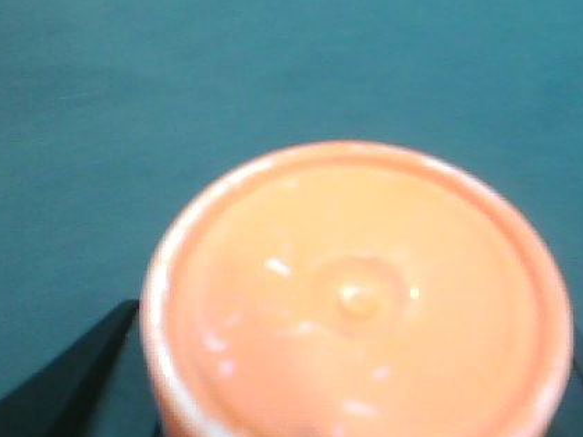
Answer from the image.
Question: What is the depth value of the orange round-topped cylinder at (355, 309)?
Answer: approximately 8.2 cm

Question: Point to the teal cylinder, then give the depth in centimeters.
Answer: no teal cylinder in view

